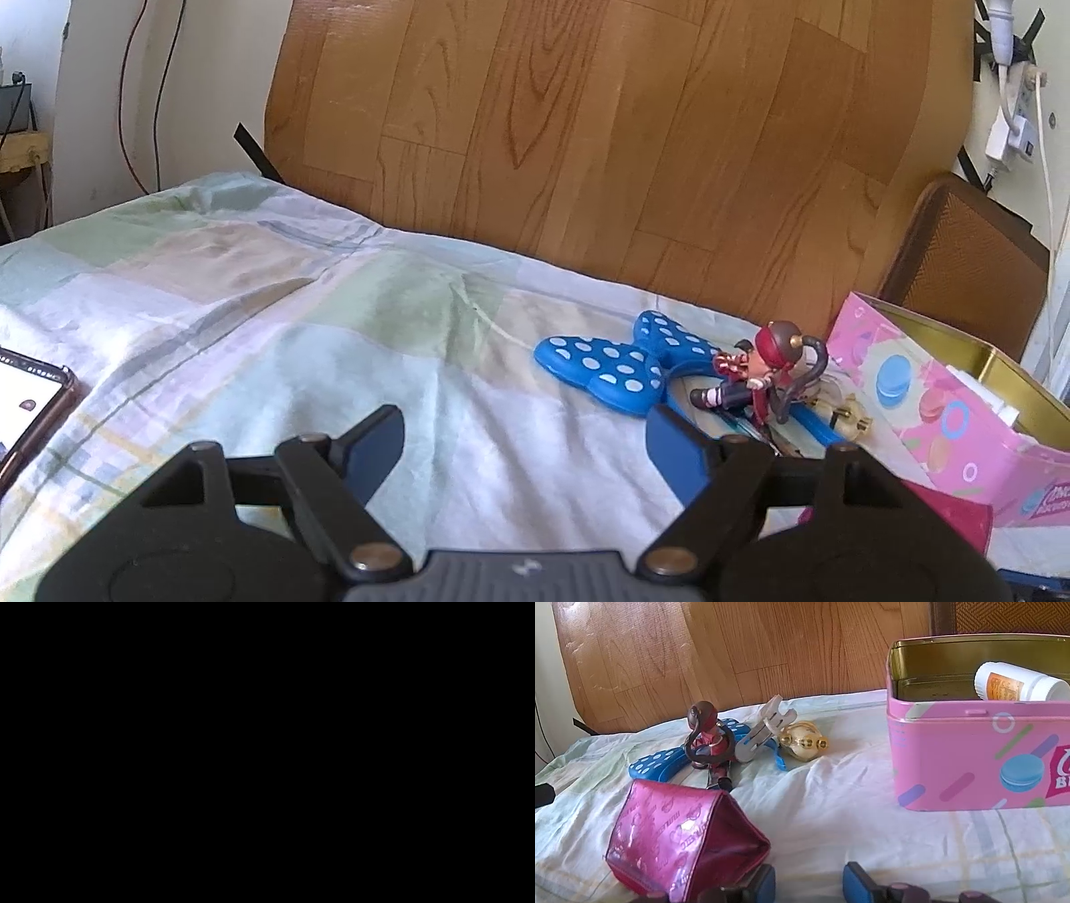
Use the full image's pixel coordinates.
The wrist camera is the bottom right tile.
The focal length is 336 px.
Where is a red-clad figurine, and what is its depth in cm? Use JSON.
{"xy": [708, 737], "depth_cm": 30.1}
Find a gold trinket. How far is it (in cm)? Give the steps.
Pixel: (802, 742)
Opposite edges: (788, 753), (816, 727)
Size in pixels = sqrt((816 - 788)^2 + (753 - 727)^2) = 38 px
Physical size: about 3.4 cm
Distance from the camera = focal length * physical size / size in pixels = 336 * 3.4 / 38 = 30.1 cm
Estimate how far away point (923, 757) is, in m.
0.18
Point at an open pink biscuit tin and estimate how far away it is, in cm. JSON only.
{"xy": [1024, 760], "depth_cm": 16.4}
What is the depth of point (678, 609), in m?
0.44
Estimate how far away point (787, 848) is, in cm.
19.8
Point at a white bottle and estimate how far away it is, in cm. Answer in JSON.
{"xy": [1020, 684], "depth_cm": 25.0}
